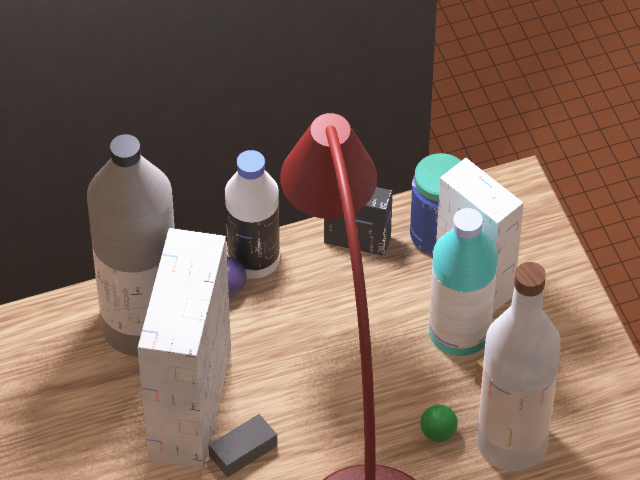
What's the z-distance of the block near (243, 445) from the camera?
Approximately 2.81 m.
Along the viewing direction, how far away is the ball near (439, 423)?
About 2.81 m.
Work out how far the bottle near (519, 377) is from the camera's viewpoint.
I'd estimate 2.67 m.
